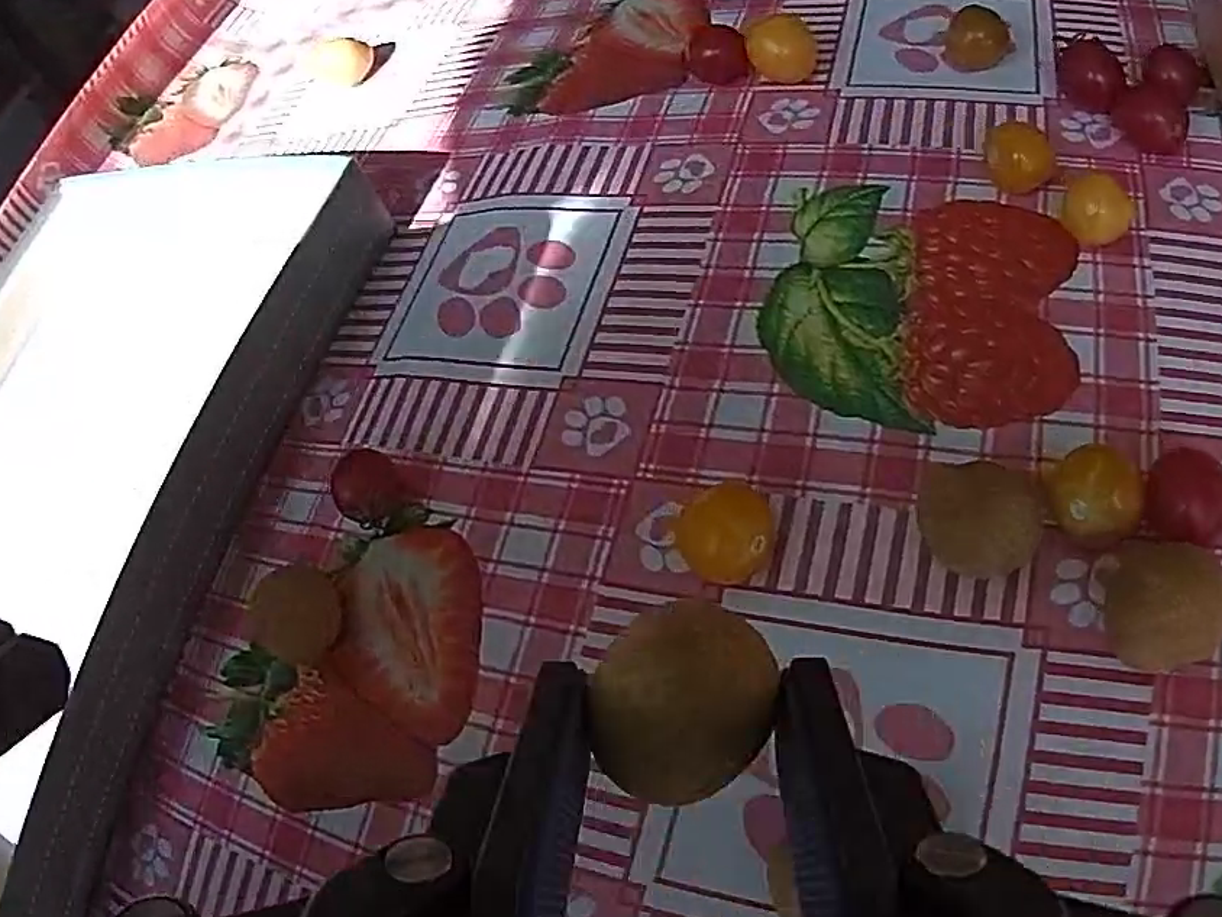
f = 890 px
<question>Sweeping your eyes across the image from left to right, which do you reach first, the smaller brown fruit located at x=296, y=616 or the brown kiwi?</question>
<answer>the smaller brown fruit</answer>
<question>If a laser dot intended for the smaller brown fruit located at x=296, y=616 fell on the brown kiwi, would the dot be off to the right or left of where it should be?</question>
<answer>right</answer>
